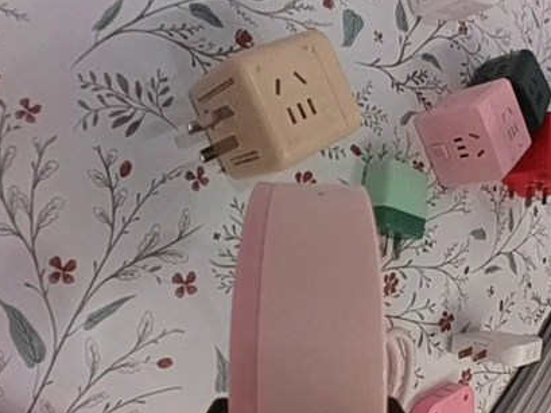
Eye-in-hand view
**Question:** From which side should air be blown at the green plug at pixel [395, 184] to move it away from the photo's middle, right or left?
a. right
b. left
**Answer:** b

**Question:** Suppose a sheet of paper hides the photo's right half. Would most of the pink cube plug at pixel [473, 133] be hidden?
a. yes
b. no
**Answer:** a

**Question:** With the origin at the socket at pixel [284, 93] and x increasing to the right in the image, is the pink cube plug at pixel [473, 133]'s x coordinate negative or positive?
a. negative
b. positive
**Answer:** b

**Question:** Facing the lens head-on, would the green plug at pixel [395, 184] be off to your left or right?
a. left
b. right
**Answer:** a

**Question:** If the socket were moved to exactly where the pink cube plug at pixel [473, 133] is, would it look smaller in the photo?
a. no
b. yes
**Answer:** b

